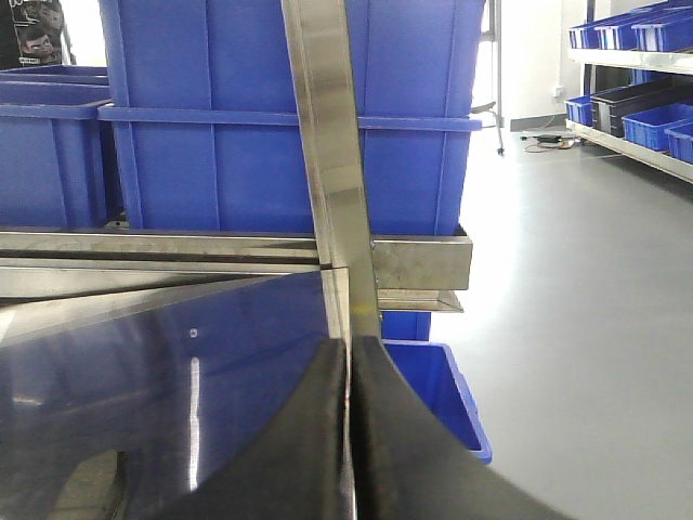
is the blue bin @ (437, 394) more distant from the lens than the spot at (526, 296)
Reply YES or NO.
NO

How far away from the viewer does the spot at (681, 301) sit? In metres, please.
2.139 m

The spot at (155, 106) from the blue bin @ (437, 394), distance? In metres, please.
0.918 m

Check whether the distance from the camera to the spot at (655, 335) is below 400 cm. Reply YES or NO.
YES

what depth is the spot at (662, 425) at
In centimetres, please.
153.1 cm

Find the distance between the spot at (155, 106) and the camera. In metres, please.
0.661 m

